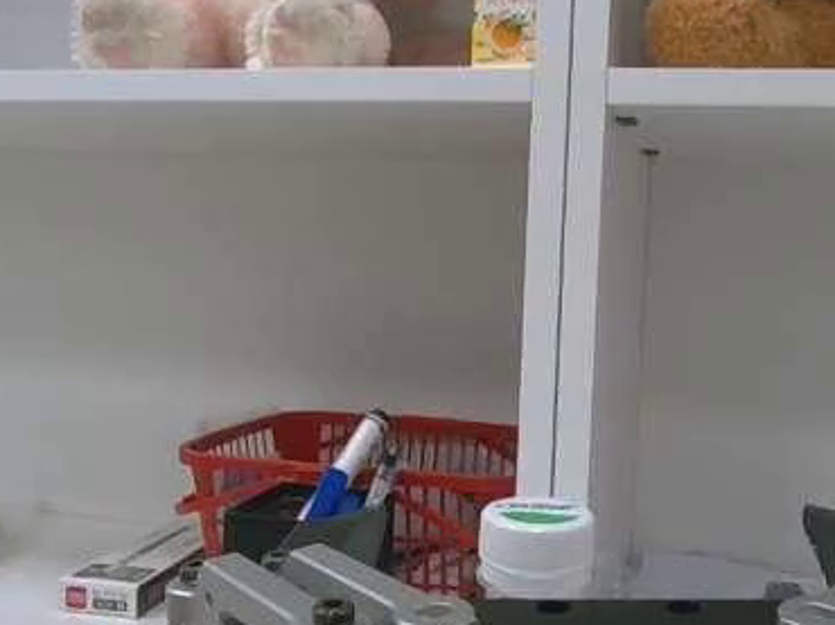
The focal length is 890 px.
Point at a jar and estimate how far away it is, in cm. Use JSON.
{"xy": [535, 547], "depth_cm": 23.3}
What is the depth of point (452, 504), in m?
0.544
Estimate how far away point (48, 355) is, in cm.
78.7
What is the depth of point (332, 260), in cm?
72.8
